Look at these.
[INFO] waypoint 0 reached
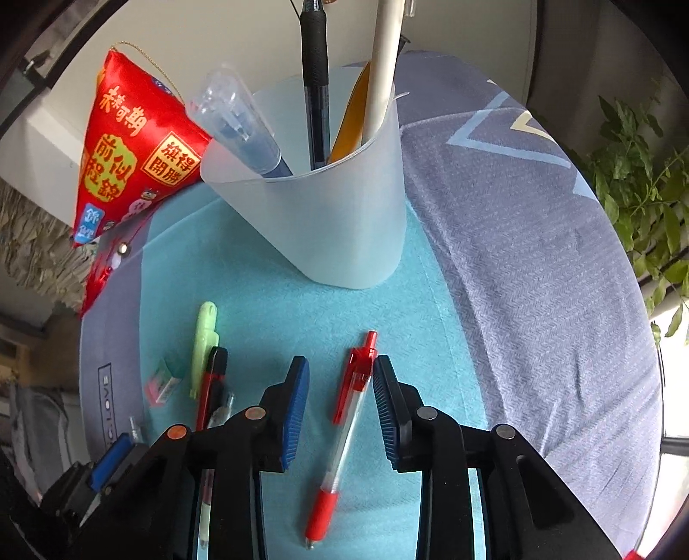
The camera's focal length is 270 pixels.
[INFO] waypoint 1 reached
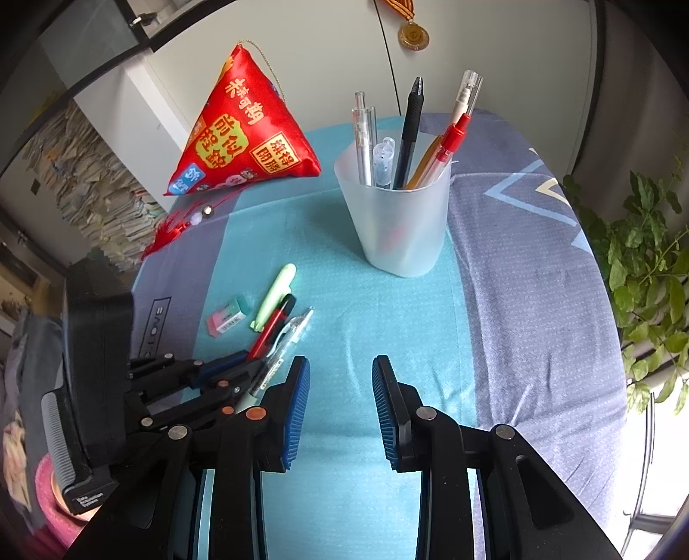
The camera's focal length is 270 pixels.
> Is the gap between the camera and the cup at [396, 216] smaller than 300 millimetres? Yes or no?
yes
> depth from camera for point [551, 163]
about 518 millimetres
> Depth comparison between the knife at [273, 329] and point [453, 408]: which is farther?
the knife at [273, 329]
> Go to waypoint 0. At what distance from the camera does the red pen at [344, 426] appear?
about 127 millimetres
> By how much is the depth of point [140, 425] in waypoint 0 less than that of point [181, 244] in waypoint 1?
160 millimetres
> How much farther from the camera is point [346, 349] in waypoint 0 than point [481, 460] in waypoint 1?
80 millimetres
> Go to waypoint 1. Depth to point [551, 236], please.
about 190 millimetres
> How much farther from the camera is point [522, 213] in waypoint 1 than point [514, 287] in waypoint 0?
84 millimetres
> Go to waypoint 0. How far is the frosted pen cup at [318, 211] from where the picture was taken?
about 80 millimetres
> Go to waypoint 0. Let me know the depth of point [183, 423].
about 153 millimetres
